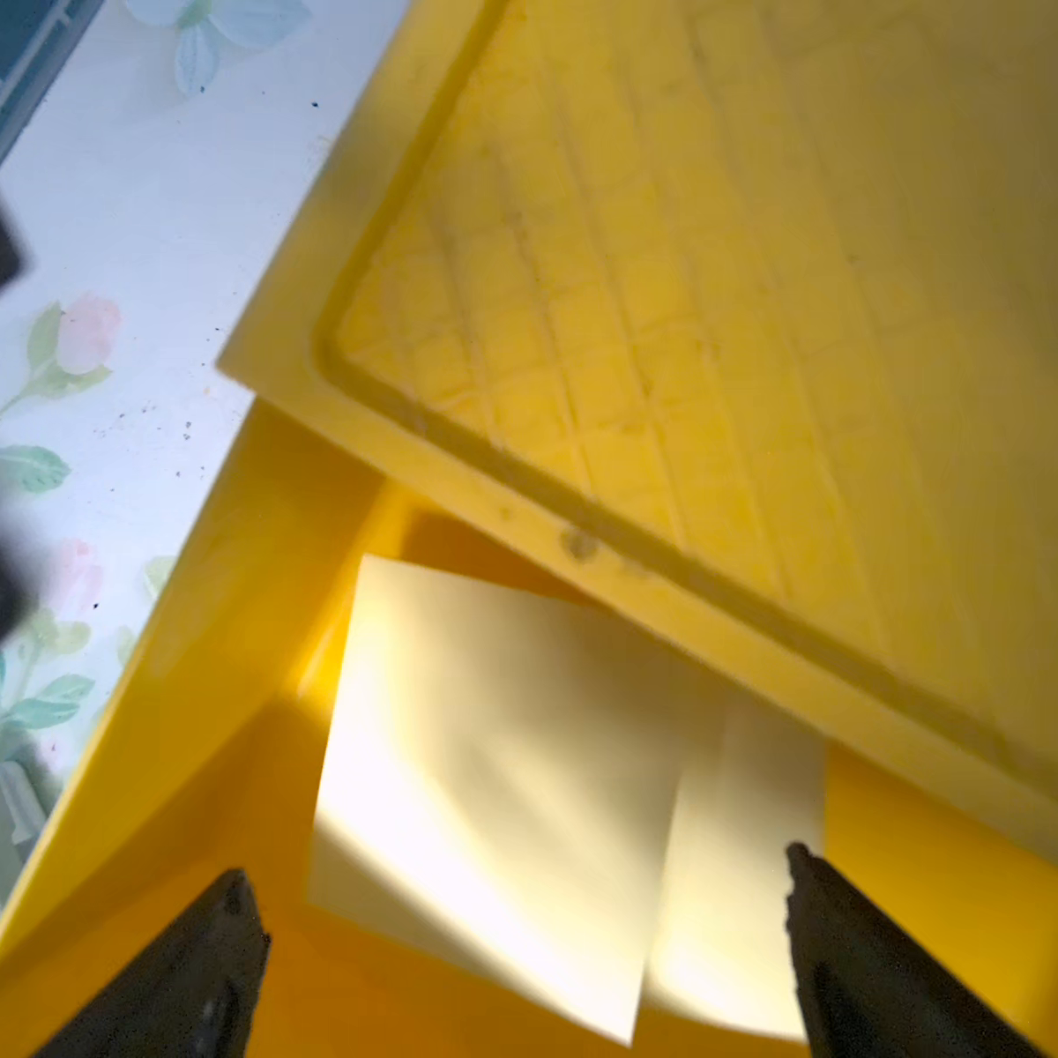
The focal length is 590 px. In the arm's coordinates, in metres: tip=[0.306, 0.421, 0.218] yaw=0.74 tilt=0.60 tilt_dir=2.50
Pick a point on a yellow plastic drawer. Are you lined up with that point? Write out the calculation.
Yellow plastic drawer: at (843, 314)
Where the gripper would land, going straight down: (529, 823)
Offset right in the image ~ 0.047 m
Offset up in the image ~ 0.078 m
Image right, in the arm's axes = (cos(yaw), sin(yaw)) = (cos(0.74), sin(0.74)) = (0.738, 0.674)
Image up, in the arm's axes = (-sin(yaw), cos(yaw)) = (-0.674, 0.738)
Move = offset right * image right + offset up * image up = 0.047 * (0.738, 0.674) + 0.078 * (-0.674, 0.738) = (-0.018, 0.089) m
Goal = tip + move = (0.306, 0.421) + (-0.018, 0.089) = (0.288, 0.510) m
Distance to move = sqrt((-0.018)**2 + 0.089**2) = 0.091 m
Lined up (within 0.02 m)? 0.091 >= 0.02, so no
